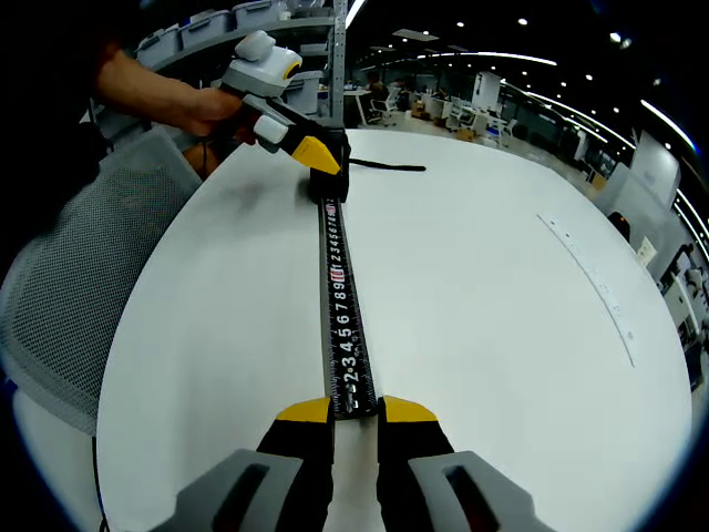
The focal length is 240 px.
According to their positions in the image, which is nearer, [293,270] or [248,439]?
[248,439]

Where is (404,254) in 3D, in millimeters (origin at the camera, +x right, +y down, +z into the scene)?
(43, -27, 214)

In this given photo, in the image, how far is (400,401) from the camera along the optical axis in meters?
0.096

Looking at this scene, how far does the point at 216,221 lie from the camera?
0.795ft

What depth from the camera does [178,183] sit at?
294 millimetres

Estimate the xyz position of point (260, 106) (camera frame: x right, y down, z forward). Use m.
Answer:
(-0.095, -0.172, 0.166)

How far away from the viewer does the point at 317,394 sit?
0.426 feet

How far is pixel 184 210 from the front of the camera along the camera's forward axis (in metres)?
0.266

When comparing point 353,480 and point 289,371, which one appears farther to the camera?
point 289,371

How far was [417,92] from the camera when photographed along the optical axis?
3.920 m

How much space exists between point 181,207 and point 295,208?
0.777 feet

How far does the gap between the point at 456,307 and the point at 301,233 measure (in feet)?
0.528

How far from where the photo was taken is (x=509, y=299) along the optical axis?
0.186 metres

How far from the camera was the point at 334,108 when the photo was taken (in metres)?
0.832

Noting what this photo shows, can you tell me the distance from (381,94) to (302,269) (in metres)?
4.564

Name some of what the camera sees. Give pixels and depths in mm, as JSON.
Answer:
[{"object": "blade", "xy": [341, 321], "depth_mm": 149}]

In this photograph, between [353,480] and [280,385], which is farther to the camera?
[280,385]

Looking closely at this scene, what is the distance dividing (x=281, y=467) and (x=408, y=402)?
0.209 ft
